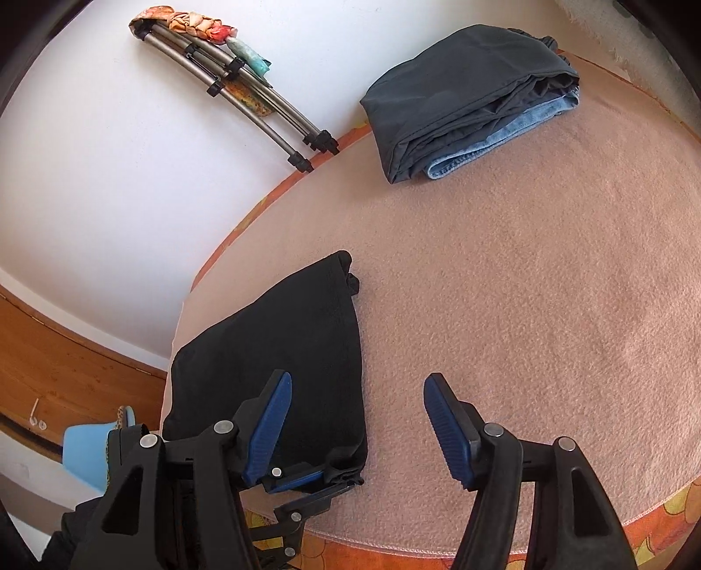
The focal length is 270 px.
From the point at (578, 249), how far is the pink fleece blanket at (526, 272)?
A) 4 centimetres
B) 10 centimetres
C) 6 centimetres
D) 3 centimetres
A) 4 centimetres
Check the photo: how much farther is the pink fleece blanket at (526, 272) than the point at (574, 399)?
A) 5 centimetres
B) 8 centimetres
A) 5 centimetres
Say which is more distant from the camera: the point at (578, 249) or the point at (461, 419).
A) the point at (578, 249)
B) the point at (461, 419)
A) the point at (578, 249)
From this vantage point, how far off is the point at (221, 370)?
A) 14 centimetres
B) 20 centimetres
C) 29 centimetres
C) 29 centimetres
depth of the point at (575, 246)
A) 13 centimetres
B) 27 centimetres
A) 13 centimetres
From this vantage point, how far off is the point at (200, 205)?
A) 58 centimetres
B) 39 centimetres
A) 58 centimetres
